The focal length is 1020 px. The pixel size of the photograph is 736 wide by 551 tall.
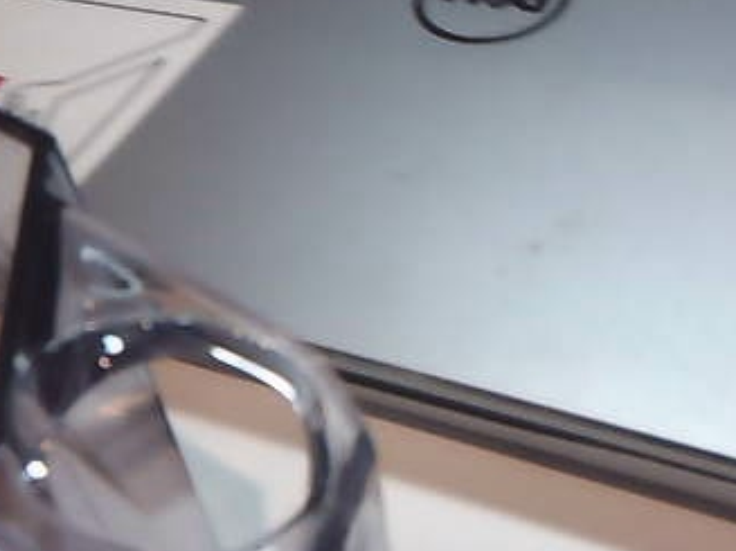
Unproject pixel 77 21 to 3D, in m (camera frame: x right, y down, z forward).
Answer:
(-0.078, -0.069, 0.281)

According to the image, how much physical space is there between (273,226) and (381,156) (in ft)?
0.094

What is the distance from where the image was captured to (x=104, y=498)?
0.198 m

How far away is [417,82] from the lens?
0.776 ft

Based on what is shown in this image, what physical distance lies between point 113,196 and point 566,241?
0.101 metres

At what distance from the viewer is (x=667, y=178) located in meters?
0.201

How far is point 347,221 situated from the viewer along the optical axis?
210 mm

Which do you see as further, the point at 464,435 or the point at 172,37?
the point at 172,37

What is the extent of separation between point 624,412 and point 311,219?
7.8cm

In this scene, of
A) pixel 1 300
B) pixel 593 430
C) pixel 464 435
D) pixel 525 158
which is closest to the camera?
pixel 593 430

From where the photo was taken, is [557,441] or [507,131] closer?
[557,441]

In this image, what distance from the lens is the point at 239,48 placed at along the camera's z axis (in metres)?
0.259

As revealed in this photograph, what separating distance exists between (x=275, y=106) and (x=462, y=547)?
113 mm

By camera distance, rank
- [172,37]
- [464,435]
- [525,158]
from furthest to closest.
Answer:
[172,37]
[525,158]
[464,435]

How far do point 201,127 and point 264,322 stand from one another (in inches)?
2.47

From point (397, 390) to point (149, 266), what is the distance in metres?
0.061

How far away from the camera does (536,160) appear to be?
0.212 metres

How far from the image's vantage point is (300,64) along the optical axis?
250mm

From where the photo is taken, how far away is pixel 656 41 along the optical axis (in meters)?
0.230

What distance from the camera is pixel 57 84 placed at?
0.862 feet

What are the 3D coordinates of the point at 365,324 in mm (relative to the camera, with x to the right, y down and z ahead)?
(0, 9, 192)

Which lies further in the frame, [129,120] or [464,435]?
[129,120]

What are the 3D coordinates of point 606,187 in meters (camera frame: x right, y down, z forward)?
(0.048, -0.018, 0.202)
